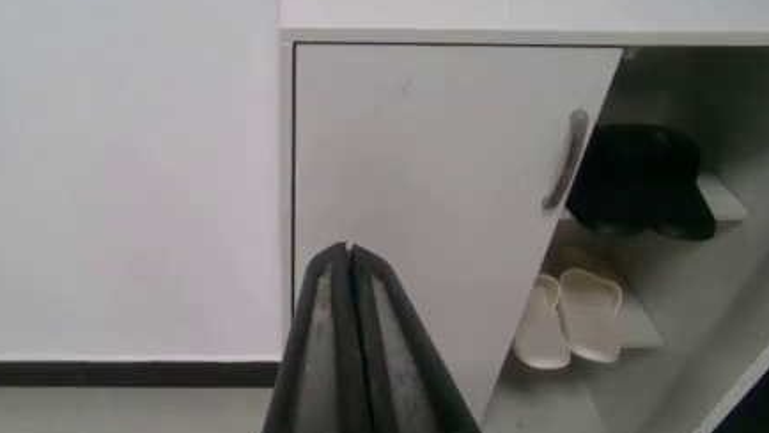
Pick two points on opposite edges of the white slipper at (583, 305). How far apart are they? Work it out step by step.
Real size ~ 8.9 cm
Endpoints: (559, 304), (617, 307)
Apparent size = sqrt((617 - 559)**2 + (307 - 304)**2) = 58 px
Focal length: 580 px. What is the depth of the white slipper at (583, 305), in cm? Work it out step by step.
Distance = focal length * real size / apparent size = 580 * 8.9 / 58 = 89.0 cm
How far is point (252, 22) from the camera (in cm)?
77.6
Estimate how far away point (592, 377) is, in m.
1.080
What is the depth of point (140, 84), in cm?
83.3
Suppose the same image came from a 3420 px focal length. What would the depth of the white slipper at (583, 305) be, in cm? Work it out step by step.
Distance = focal length * real size / apparent size = 3420 * 8.9 / 58 = 524.8 cm
